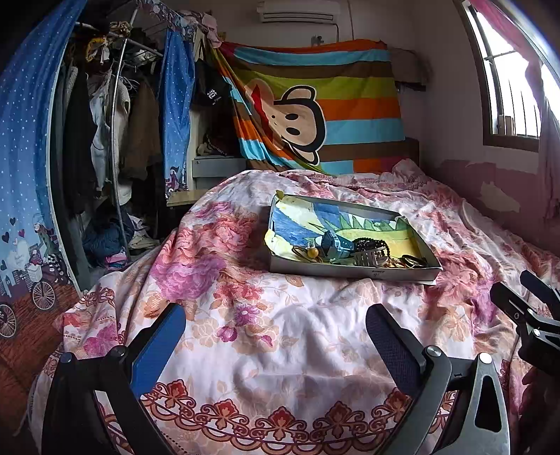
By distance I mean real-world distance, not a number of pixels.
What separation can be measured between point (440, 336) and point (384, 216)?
40.6 cm

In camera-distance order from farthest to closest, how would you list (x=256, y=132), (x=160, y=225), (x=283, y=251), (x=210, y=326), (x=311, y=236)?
(x=256, y=132), (x=160, y=225), (x=311, y=236), (x=283, y=251), (x=210, y=326)

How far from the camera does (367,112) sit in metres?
1.552

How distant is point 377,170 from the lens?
1.644 m

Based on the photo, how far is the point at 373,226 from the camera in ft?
1.699

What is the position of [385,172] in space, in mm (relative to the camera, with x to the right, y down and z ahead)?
(882, -474, 1620)

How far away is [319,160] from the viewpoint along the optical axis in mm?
1665

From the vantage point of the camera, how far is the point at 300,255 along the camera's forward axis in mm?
378

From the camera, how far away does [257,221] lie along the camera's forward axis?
482 millimetres

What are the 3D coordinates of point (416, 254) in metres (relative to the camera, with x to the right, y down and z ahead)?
(0.315, 0.056, 0.424)

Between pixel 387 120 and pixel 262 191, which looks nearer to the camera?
pixel 262 191

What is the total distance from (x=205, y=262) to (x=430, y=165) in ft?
6.729

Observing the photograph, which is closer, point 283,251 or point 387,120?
point 283,251

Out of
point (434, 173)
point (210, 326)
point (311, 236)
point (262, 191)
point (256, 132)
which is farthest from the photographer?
point (434, 173)

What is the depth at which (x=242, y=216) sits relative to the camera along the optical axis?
1.657 feet

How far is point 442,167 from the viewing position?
4.588ft

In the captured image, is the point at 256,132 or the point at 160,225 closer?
the point at 160,225

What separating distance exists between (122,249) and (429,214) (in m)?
1.441

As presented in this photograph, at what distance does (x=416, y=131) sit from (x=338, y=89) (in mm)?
872

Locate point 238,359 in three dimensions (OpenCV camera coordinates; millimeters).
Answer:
(-43, 135, 192)

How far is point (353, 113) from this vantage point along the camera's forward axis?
61.55 inches

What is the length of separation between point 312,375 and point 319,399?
0.133ft

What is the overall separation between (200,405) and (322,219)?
1.504ft
